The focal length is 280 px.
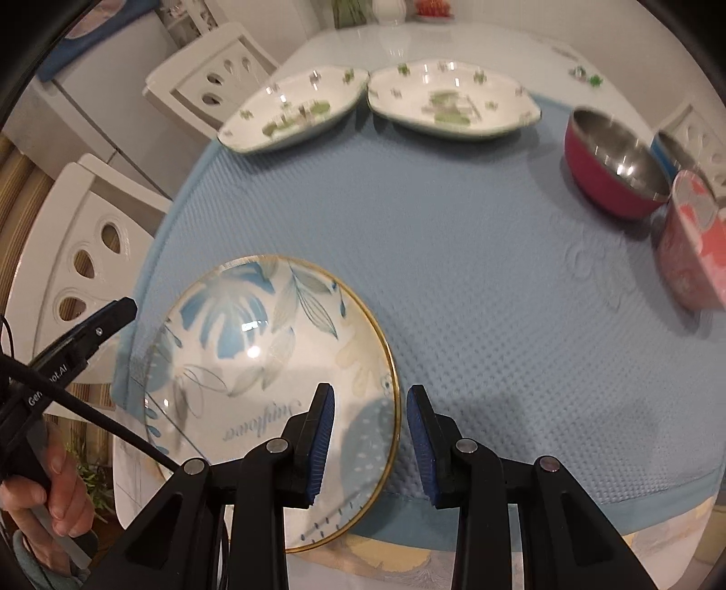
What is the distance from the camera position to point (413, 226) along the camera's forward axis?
19.5 centimetres

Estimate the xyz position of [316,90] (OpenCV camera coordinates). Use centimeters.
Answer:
(-6.2, -29.7, 26.6)

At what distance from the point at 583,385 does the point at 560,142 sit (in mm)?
247

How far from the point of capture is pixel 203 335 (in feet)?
0.592

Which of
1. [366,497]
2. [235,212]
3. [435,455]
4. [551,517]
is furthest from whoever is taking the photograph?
[235,212]

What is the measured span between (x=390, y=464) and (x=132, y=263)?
42.1 centimetres

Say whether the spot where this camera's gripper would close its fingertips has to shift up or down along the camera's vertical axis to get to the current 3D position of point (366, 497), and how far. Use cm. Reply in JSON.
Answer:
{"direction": "down", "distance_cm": 5.6}

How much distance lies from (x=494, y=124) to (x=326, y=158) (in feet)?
0.574

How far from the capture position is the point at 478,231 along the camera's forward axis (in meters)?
0.185

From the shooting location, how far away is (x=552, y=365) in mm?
152

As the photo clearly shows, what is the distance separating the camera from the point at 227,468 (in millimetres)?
67

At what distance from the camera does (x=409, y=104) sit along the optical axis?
23.4cm

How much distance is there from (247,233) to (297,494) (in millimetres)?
218

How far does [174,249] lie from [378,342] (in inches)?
9.61

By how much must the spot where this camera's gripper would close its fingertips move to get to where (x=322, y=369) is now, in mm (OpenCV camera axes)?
(-27, -7, 39)

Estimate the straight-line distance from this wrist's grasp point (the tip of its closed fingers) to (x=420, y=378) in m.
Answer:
0.049

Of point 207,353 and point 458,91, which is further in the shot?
point 458,91

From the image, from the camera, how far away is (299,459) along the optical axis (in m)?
0.071

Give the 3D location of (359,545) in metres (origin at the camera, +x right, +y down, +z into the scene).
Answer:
(-0.004, 0.152, 0.145)

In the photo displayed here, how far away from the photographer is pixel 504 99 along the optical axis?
0.690 feet

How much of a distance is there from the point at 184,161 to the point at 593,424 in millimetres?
1212

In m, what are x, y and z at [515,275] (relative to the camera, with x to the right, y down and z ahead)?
(0.104, -0.032, 0.172)

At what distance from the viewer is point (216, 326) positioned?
7.19 inches

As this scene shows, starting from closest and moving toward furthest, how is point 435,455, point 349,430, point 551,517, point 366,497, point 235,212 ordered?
point 551,517 → point 435,455 → point 366,497 → point 349,430 → point 235,212

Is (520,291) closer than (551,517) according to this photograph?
No

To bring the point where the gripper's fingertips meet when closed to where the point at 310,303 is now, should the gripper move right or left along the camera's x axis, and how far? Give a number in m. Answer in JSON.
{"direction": "left", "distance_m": 0.036}

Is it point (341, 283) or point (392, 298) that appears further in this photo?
point (392, 298)
